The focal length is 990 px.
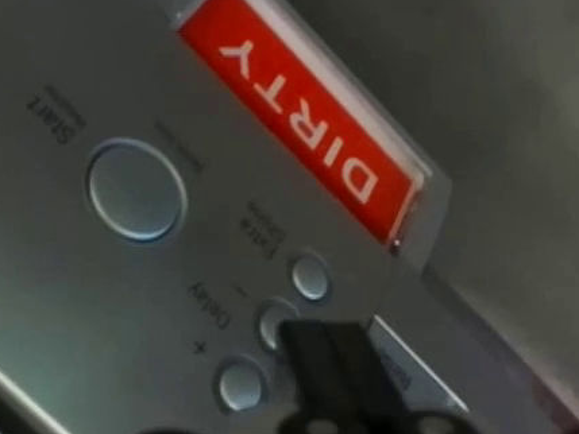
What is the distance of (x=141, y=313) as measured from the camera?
18.6 cm

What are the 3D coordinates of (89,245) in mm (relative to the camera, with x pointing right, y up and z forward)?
(-38, -5, 185)

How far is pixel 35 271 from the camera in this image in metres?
0.176

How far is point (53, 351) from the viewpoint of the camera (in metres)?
0.173

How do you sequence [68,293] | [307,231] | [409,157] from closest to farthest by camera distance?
[68,293], [307,231], [409,157]

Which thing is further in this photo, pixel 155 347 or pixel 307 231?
pixel 307 231

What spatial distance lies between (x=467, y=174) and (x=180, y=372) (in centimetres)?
81.8

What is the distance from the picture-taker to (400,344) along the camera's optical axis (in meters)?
0.226

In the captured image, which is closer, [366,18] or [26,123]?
[26,123]

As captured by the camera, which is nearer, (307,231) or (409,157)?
(307,231)

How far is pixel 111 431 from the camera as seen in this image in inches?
6.88

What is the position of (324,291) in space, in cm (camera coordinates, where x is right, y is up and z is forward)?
(0.7, -1.6, 21.8)

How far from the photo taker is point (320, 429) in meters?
0.128

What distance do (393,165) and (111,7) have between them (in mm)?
95

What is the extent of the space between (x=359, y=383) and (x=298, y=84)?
13.0cm

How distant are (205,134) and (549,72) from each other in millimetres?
761

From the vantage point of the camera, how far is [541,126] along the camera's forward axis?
0.949 meters

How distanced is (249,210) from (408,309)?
0.156ft

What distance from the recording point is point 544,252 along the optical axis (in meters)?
1.008

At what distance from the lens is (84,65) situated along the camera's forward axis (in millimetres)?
201

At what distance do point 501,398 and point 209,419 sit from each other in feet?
0.283

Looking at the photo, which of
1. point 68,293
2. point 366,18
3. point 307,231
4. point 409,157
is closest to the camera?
point 68,293

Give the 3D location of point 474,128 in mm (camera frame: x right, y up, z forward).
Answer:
(168, 81, 959)
